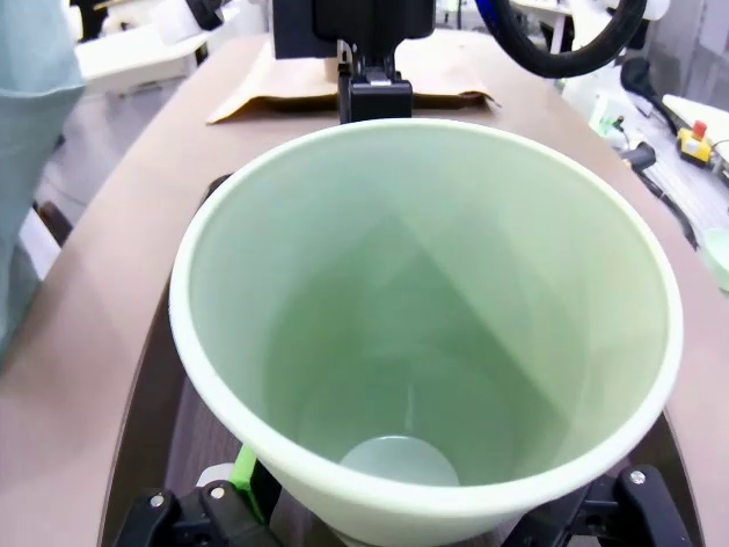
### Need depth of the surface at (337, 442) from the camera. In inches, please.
6.6

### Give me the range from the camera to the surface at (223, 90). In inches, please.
22.2

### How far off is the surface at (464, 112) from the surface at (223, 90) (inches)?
13.8

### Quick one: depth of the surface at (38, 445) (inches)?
7.4

